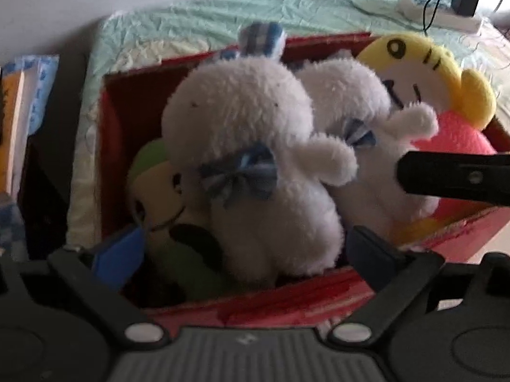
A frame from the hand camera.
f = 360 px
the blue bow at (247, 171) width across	0.021 m
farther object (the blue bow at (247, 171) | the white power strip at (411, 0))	The white power strip
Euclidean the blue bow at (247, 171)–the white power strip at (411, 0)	0.567 m
